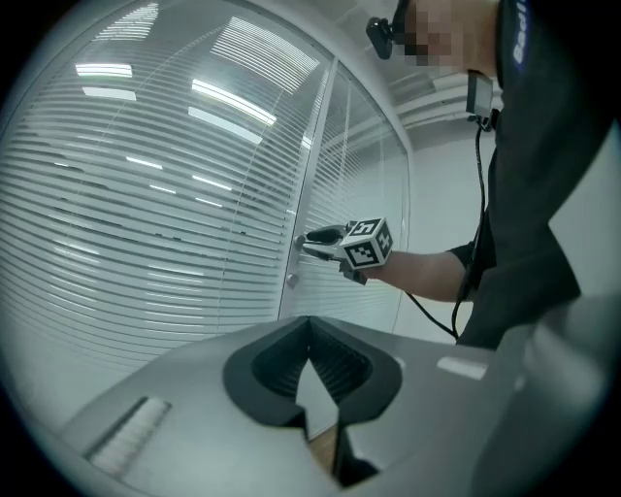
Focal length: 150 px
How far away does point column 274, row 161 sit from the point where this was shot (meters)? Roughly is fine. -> 0.37 meters
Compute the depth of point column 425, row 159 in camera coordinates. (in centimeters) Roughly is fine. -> 115 centimeters
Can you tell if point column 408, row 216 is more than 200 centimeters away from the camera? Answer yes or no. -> no
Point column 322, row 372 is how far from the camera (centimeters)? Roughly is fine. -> 9 centimeters
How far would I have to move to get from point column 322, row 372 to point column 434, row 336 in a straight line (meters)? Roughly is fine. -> 1.29 meters
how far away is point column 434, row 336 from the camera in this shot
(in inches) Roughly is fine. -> 32 inches
